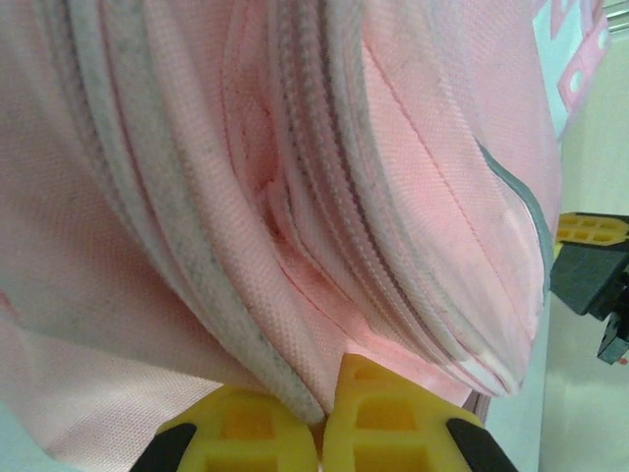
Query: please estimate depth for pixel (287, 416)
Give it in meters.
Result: 0.066 meters
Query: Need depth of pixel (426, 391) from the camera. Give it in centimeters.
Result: 7.3 centimeters
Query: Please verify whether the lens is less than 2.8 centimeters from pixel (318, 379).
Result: no
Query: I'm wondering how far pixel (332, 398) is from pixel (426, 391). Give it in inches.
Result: 0.7 inches
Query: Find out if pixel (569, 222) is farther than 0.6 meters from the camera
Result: no
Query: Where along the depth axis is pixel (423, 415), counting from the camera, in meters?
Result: 0.065 meters
